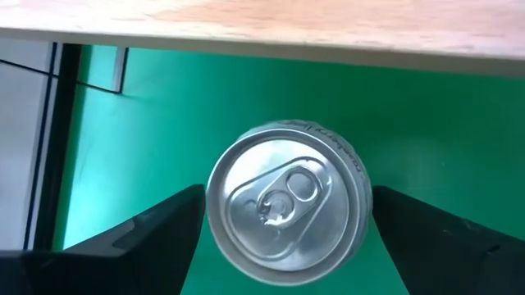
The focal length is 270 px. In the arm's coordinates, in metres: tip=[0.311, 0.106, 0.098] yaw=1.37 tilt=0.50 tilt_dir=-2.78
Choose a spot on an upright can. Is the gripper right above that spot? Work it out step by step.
Upright can: at (286, 203)
Spot straight below the gripper: (289, 196)
Error right in the image ≈ 0.004 m
Error up in the image ≈ 0.000 m
Image right, in the arm's axes = (cos(yaw), sin(yaw)) = (cos(1.37), sin(1.37)) = (0.199, 0.980)
Image up, in the arm's axes = (-sin(yaw), cos(yaw)) = (-0.980, 0.199)
Move = error right × image right + error up × image up = 0.004 × (0.199, 0.980) + 0.000 × (-0.980, 0.199) = (0.001, 0.004) m
Goal = tip + move = (0.311, 0.106) + (0.001, 0.004) = (0.312, 0.110) m
Distance to move = √(0.001² + 0.004²) = 0.004 m
Lined up (within 0.02 m)? 0.004 < 0.02, so yes
